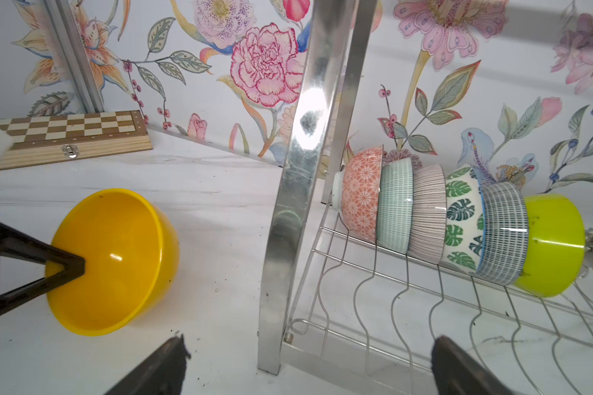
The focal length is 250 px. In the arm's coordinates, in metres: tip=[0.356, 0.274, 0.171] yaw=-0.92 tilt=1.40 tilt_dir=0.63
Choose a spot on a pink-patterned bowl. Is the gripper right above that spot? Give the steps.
Pink-patterned bowl: at (359, 198)
Where the gripper would land: below the picture
Error right in the picture ≈ 0.070 m
Error up in the picture ≈ 0.182 m
Picture right, in the arm's axes = (cos(yaw), sin(yaw)) = (cos(-0.92), sin(-0.92)) = (0.606, -0.796)
Picture up, in the arm's axes = (-sin(yaw), cos(yaw)) = (0.796, 0.606)
Move = error right * picture right + error up * picture up = 0.070 * (0.606, -0.796) + 0.182 * (0.796, 0.606) = (0.187, 0.055) m
Goal = tip + move = (0.356, 0.274) + (0.187, 0.055) = (0.543, 0.329) m
Length of the move = sqrt(0.187^2 + 0.055^2) = 0.195 m
Lined up (within 0.02 m)? 0.195 >= 0.02, so no
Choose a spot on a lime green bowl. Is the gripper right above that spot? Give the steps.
Lime green bowl: at (551, 245)
Where the gripper would land: below the picture
Error right in the picture ≈ 0.253 m
Error up in the picture ≈ 0.131 m
Picture right, in the arm's axes = (cos(yaw), sin(yaw)) = (cos(-0.92), sin(-0.92)) = (0.606, -0.796)
Picture up, in the arm's axes = (-sin(yaw), cos(yaw)) = (0.796, 0.606)
Move = error right * picture right + error up * picture up = 0.253 * (0.606, -0.796) + 0.131 * (0.796, 0.606) = (0.258, -0.122) m
Goal = tip + move = (0.356, 0.274) + (0.258, -0.122) = (0.614, 0.152) m
Length of the move = sqrt(0.258^2 + (-0.122)^2) = 0.285 m
Lined up (within 0.02 m)? 0.285 >= 0.02, so no
